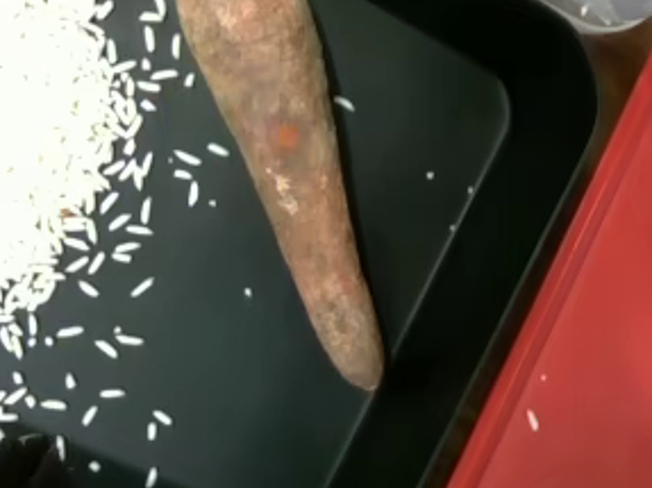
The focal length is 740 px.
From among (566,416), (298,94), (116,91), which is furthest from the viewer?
(566,416)

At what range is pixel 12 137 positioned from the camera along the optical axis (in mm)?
204

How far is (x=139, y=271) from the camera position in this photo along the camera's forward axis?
0.693ft

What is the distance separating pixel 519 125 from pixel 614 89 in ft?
0.119

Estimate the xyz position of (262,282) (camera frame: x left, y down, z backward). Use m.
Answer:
(0.017, 0.011, -0.215)

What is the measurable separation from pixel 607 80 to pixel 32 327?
0.593 feet

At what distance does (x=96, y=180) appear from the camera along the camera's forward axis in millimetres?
207

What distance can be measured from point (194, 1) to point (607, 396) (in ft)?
0.555

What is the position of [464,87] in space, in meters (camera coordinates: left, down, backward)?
(-0.041, -0.047, -0.215)

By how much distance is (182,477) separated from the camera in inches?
8.61

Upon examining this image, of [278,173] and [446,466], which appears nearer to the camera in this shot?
[278,173]

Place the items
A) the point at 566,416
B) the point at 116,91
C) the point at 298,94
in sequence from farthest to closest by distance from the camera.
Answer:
the point at 566,416 → the point at 116,91 → the point at 298,94

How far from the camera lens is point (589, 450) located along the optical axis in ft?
0.754

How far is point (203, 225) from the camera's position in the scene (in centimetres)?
21.1

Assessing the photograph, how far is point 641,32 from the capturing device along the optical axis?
0.717ft

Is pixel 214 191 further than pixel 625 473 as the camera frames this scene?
No

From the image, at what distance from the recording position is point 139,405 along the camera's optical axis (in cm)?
21.5

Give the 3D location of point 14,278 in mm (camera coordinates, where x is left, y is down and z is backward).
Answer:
(81, 9, -208)

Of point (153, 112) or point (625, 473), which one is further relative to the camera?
point (625, 473)

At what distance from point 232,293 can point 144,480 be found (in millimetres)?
58

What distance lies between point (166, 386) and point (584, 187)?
0.449ft

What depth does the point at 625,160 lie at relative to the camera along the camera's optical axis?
0.727 ft

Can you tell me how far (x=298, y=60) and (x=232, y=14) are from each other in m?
0.019
